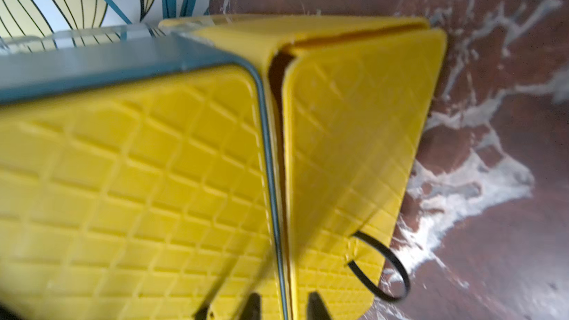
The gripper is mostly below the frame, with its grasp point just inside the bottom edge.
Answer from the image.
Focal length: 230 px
Query: Right or left: which way to slide the gripper toward the yellow drawer fronts at column 134, row 182?
Result: left
Query: What's the depth to the yellow drawer fronts at column 134, row 182, in mm? Number only.
Result: 58
